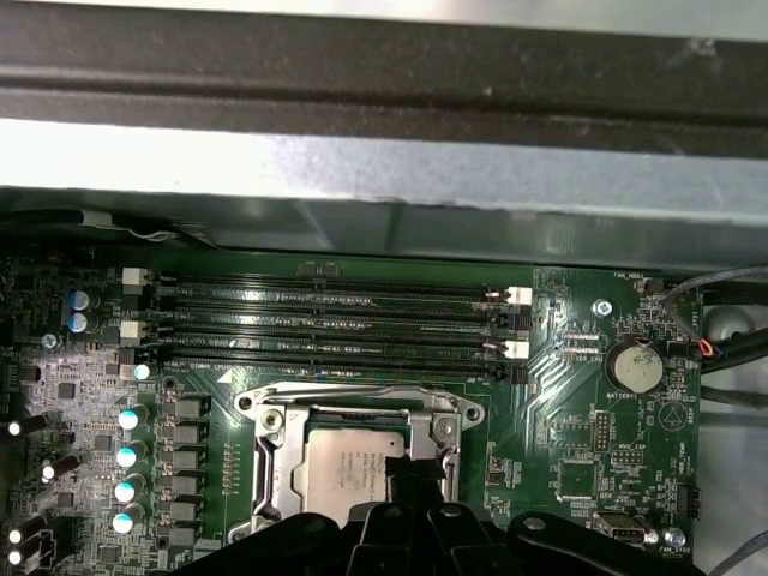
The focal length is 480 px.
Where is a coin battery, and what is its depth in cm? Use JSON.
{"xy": [635, 371], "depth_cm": 19.2}
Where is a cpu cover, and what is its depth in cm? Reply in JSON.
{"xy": [279, 461], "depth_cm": 19.0}
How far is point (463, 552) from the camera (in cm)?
9.3
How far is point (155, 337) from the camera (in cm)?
18.6
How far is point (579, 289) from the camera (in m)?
0.198
